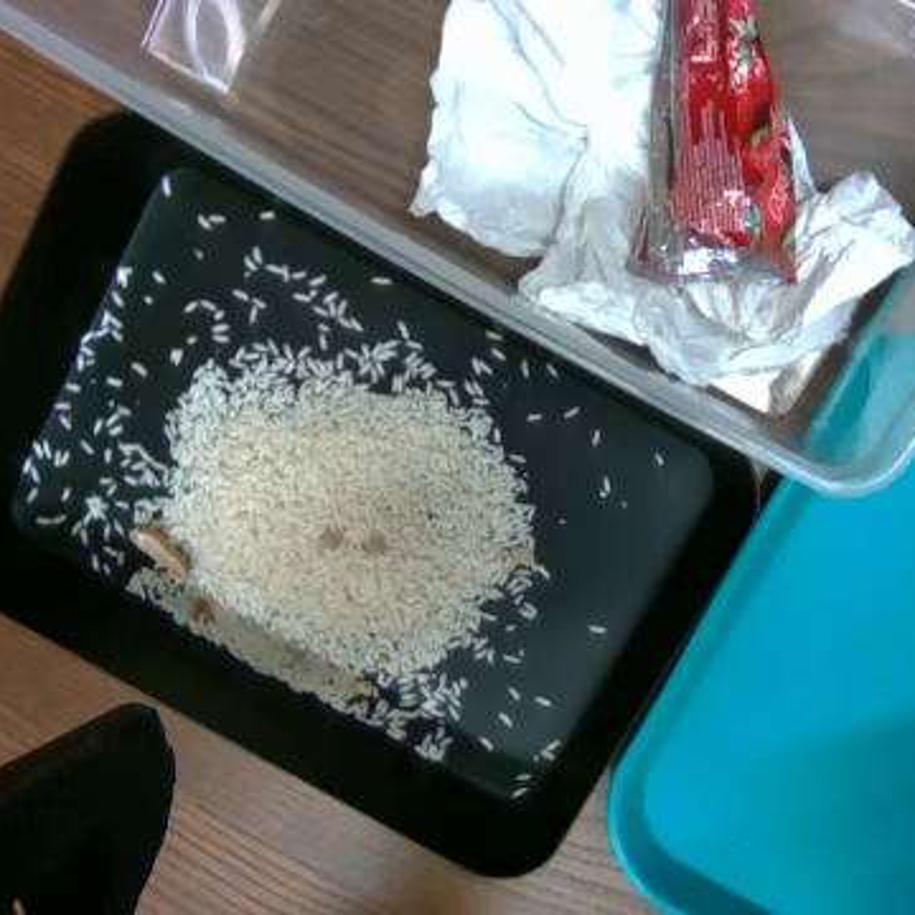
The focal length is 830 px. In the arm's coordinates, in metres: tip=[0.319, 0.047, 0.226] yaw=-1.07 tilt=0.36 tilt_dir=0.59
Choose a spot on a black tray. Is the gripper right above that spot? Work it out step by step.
Black tray: pixel (496, 834)
Spot straight below the gripper: (587, 491)
Error right in the picture ≈ -0.034 m
Error up in the picture ≈ -0.137 m
Picture right, in the arm's axes = (cos(yaw), sin(yaw)) = (cos(-1.07), sin(-1.07)) = (0.480, -0.877)
Picture up, in the arm's axes = (-sin(yaw), cos(yaw)) = (0.877, 0.480)
Move = error right × picture right + error up × picture up = -0.034 × (0.480, -0.877) + (-0.137) × (0.877, 0.480) = (-0.136, -0.036) m
New position = tip + move = (0.319, 0.047) + (-0.136, -0.036) = (0.183, 0.011) m
Distance to move = √((-0.136)² + (-0.036)²) = 0.141 m
Lined up (within 0.02 m)? 0.141 ≥ 0.02, so no
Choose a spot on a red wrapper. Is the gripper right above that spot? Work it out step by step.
Red wrapper: pixel (723, 212)
Spot straight below the gripper: (587, 491)
Error right in the picture ≈ 0.041 m
Error up in the picture ≈ 0.096 m
Picture right, in the arm's axes = (cos(yaw), sin(yaw)) = (cos(-1.07), sin(-1.07)) = (0.480, -0.877)
Picture up, in the arm's axes = (-sin(yaw), cos(yaw)) = (0.877, 0.480)
Move = error right × picture right + error up × picture up = 0.041 × (0.480, -0.877) + 0.096 × (0.877, 0.480) = (0.104, 0.010) m
New position = tip + move = (0.319, 0.047) + (0.104, 0.010) = (0.423, 0.057) m
Distance to move = √(0.104² + 0.010²) = 0.104 m
Lined up (within 0.02 m)? 0.104 ≥ 0.02, so no
